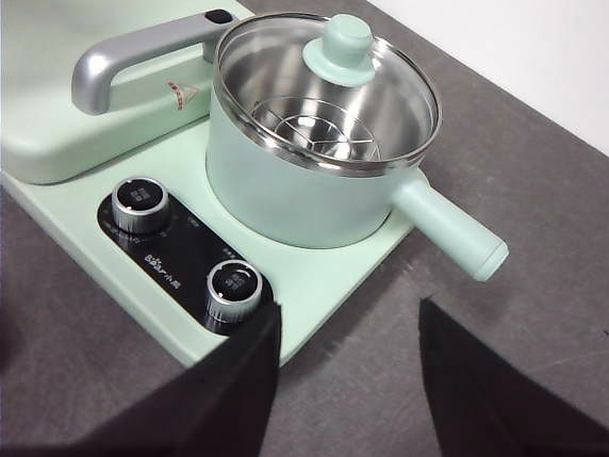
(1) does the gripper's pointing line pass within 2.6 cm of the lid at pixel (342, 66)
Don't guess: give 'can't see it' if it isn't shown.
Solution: no
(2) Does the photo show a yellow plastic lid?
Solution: no
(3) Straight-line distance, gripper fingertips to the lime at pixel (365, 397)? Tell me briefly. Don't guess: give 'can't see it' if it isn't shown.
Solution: can't see it
